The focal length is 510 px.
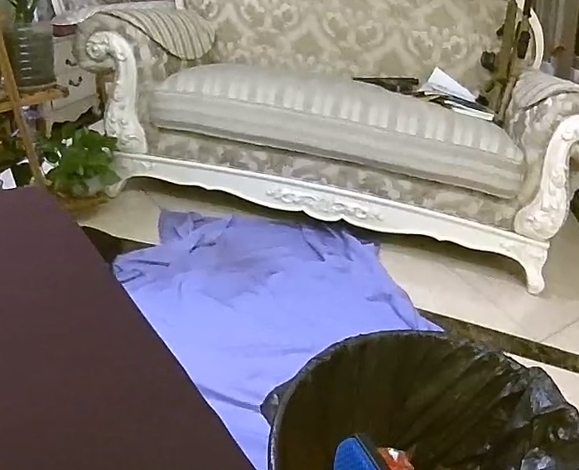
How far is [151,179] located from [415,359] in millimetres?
1634

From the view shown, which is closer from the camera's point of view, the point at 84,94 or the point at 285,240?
the point at 285,240

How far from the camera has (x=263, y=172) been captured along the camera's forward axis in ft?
5.558

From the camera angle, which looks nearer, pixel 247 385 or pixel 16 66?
pixel 247 385

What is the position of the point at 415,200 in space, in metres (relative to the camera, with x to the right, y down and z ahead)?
(0.413, -0.118, 1.623)

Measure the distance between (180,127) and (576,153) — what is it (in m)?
1.319

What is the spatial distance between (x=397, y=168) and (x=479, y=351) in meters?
1.209

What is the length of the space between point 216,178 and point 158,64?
44.8cm

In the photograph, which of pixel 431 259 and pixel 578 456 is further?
pixel 431 259

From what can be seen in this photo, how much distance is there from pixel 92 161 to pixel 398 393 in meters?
1.374

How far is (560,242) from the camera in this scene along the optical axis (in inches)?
81.76

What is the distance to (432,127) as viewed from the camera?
1.521 m

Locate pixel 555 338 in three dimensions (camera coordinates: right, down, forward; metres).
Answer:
(0.860, 0.277, 1.431)

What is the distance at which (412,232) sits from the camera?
65.52 inches

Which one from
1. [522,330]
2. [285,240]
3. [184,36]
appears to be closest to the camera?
[522,330]

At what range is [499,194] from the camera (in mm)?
1537

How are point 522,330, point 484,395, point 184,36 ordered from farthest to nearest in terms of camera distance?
point 184,36
point 522,330
point 484,395

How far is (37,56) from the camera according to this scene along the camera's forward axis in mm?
1338

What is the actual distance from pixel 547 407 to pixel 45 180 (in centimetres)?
157.4

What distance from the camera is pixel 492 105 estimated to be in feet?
5.875

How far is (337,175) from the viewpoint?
1.646 meters

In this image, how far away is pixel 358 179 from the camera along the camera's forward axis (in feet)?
5.370

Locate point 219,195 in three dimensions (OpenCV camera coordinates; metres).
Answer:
(-0.258, -0.149, 1.903)
